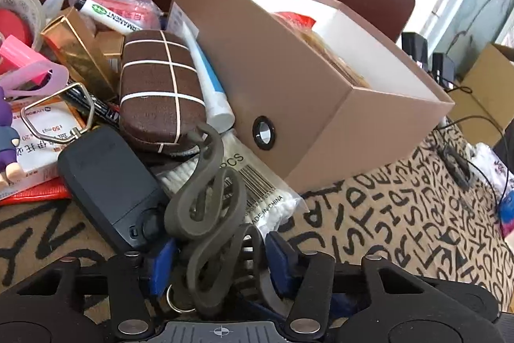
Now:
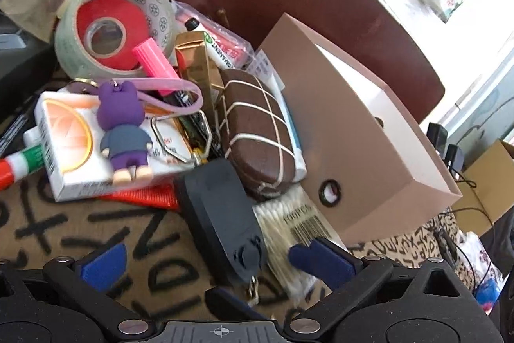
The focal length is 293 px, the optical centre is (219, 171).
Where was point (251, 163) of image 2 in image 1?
[138, 125]
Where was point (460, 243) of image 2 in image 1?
[472, 157]
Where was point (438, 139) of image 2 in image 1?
[417, 49]
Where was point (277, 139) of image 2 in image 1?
[173, 89]
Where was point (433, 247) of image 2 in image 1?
[438, 168]
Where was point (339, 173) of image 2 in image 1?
[268, 107]
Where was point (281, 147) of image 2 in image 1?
[178, 96]
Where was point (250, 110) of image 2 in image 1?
[142, 67]
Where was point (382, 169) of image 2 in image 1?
[312, 86]
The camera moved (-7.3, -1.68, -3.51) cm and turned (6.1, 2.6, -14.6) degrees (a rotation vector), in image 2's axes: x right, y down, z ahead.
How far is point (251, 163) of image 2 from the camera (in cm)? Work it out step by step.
In image 1: (138, 125)
Lens distortion: small
With the camera's turn undone = (138, 125) rotated by (-6.1, -2.6, 14.6) degrees = (135, 135)
Parallax in x = 135 - 251 = -116 px
Pixels from centre = 135 - 219 = -84 px
Depth = (focal length · move right - pixels from centre · move ahead) / parallax = (293 · (-7.3) - (-84) · (-3.51)) / (-116) = (-2138.9 - 294.84) / (-116) = -2433.74 / (-116) = 21.0 cm
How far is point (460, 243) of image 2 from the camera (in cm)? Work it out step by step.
In image 1: (472, 157)
Lens distortion: too large to triangulate
Depth ≈ 55.6 cm
